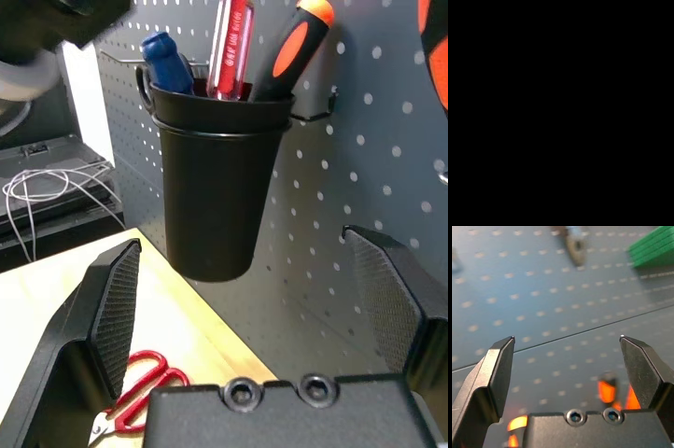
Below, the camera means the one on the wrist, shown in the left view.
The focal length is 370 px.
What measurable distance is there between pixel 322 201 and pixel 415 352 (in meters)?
0.168

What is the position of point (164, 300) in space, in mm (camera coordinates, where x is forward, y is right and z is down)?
(470, -76, 99)

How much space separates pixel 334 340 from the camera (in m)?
0.284

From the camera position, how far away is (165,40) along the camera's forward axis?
177mm

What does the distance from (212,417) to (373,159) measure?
0.178 meters

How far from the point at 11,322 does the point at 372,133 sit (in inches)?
17.67

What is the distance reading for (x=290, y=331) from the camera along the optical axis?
0.334m

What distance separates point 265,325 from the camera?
36.5 cm

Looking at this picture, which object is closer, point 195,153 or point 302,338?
point 195,153

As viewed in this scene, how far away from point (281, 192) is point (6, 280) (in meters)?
0.421

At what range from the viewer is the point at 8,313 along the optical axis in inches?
17.80

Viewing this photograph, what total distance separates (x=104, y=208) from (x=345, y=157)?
68.0 cm

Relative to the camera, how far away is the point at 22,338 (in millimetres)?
422

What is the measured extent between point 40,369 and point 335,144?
0.641ft

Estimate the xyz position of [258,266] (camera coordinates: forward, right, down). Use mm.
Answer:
(337, 32, 39)

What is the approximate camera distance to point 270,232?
1.001ft

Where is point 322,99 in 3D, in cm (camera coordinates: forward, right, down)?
(21.6, 5.8, -7.3)

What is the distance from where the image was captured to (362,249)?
0.116 meters

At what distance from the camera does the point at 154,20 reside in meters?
0.350

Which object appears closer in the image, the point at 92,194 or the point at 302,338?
the point at 302,338

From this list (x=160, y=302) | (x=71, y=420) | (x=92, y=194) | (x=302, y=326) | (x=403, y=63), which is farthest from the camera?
(x=92, y=194)

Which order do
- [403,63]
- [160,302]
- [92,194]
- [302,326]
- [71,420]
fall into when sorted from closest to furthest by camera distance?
[71,420], [403,63], [302,326], [160,302], [92,194]
